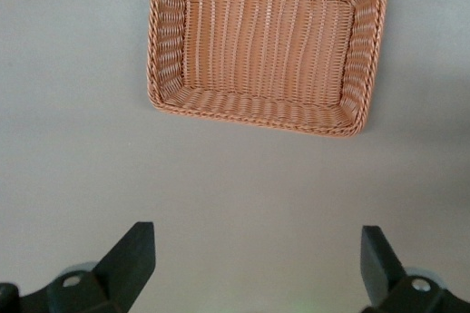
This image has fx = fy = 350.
<question>How far forward, along the gripper's axis, is the brown basket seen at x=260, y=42 from the tips of the jaws?</question>
<answer>Approximately 16 inches</answer>
<question>I want to point straight at the brown basket. In my camera view, up or down?</question>
<answer>Up</answer>
